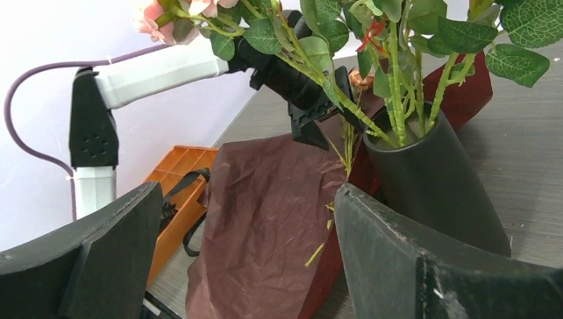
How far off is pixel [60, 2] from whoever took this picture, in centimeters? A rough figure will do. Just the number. 80
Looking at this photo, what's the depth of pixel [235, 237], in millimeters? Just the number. 639
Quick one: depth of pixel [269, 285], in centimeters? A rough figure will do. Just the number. 57
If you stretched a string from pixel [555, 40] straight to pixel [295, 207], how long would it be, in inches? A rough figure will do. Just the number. 19
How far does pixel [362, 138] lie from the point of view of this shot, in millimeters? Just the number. 369
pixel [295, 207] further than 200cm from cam No.
